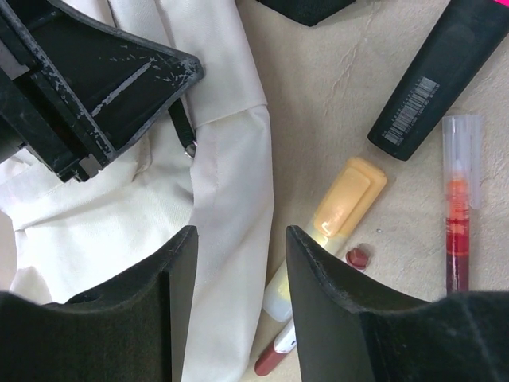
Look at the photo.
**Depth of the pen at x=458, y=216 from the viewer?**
160mm

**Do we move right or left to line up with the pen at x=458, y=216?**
Right

